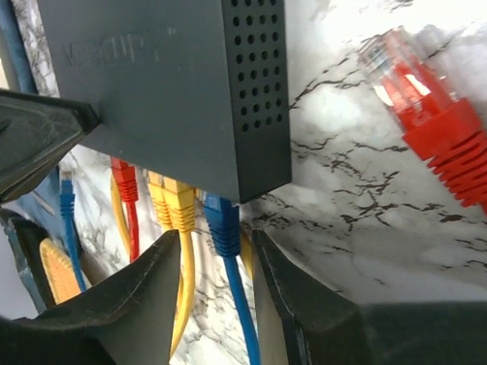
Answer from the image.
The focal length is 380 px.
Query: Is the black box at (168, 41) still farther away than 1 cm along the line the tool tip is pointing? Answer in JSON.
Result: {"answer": true}
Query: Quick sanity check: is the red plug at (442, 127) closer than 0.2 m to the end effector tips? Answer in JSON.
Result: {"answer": true}
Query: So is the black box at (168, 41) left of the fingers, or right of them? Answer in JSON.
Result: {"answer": "left"}
